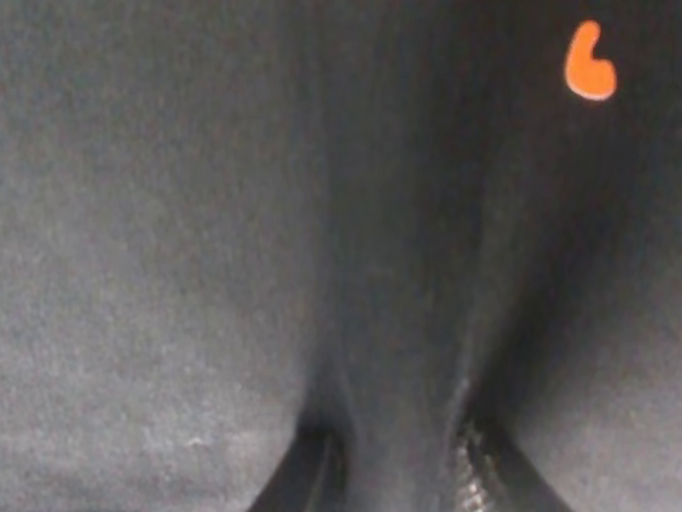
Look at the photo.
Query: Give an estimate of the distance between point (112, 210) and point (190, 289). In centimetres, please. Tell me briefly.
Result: About 1.5 cm.
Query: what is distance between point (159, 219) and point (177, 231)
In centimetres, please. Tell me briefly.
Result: They're about 0.3 cm apart.
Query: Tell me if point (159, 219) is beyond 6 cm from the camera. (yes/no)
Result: Yes.
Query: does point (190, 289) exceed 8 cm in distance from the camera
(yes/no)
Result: Yes.
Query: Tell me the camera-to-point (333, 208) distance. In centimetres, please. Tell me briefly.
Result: 11.3 cm from the camera.
